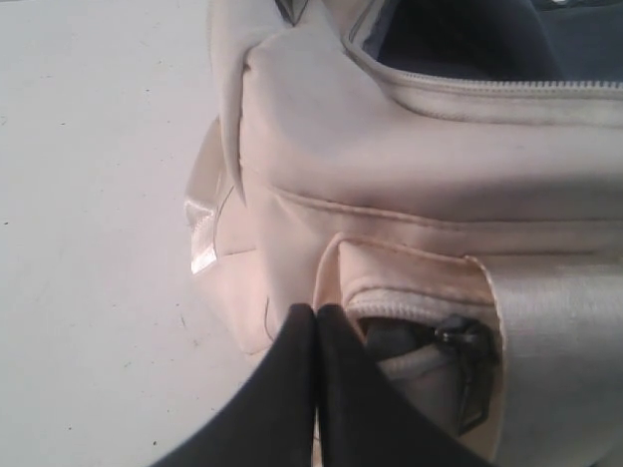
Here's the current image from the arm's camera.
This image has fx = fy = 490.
**Question:** Going by depth from the camera, is pixel (391, 222) the nearer one relative to pixel (160, 138)? Yes or no?
**Answer:** yes

**Question:** How much distance separates the camera from pixel (67, 230)?
**Answer:** about 30.5 cm

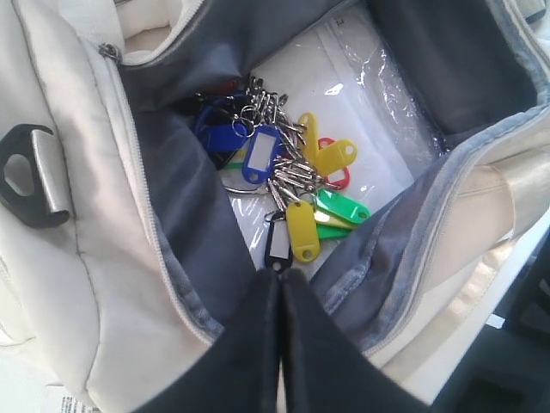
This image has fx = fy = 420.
**Question:** Going by depth from the camera, is pixel (67, 286) the nearer one relative to pixel (353, 69)? Yes or no?
**Answer:** yes

**Question:** How much distance separates the camera from pixel (417, 33)?
**Answer:** about 37.3 cm

